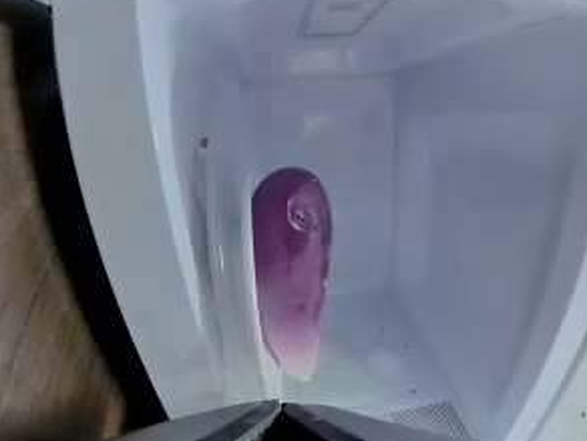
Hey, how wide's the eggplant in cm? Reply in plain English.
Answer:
The true width of the eggplant is 3.7cm.
